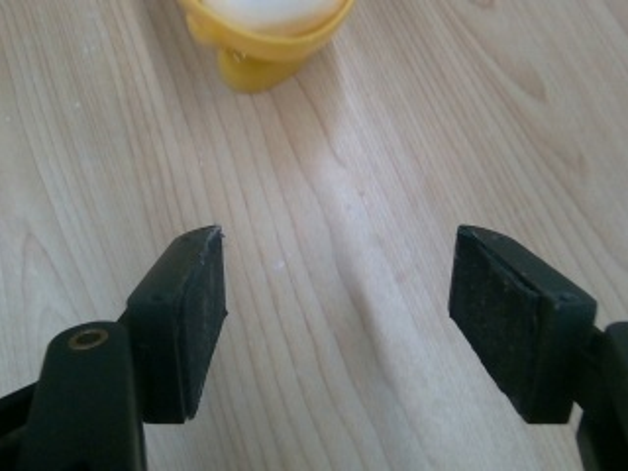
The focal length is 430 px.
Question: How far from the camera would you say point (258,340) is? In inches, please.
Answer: Approximately 6.4 inches.

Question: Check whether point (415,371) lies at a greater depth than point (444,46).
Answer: No.

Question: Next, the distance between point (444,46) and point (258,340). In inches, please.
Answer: Approximately 6.0 inches.

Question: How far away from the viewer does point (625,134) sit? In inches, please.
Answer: Approximately 7.3 inches.

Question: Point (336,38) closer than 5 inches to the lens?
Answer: No.

